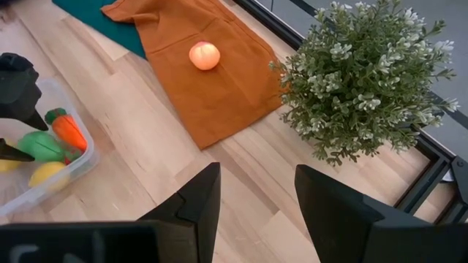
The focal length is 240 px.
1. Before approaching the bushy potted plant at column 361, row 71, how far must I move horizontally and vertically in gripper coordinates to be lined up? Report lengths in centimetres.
right: 12.5 centimetres; up: 2.9 centimetres
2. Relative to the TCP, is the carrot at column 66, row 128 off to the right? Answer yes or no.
no
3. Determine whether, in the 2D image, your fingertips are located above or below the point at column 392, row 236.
above
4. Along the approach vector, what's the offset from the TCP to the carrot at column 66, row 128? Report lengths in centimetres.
26.2 centimetres
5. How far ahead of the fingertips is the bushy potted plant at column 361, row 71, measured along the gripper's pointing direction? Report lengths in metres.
0.159 metres
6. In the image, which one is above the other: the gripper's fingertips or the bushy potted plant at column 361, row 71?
the bushy potted plant at column 361, row 71
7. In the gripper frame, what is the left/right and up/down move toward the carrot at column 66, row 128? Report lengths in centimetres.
left: 27.9 centimetres; down: 7.1 centimetres
